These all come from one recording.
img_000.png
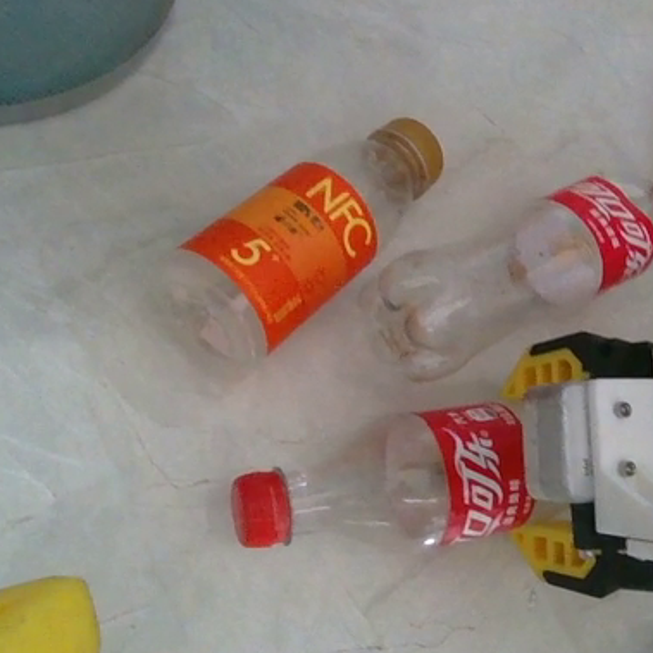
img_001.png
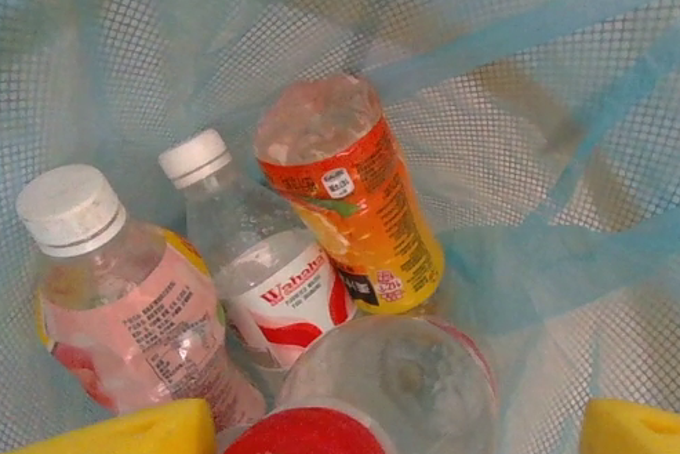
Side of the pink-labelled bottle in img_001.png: left.
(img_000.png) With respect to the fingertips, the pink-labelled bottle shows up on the right side of the frame.
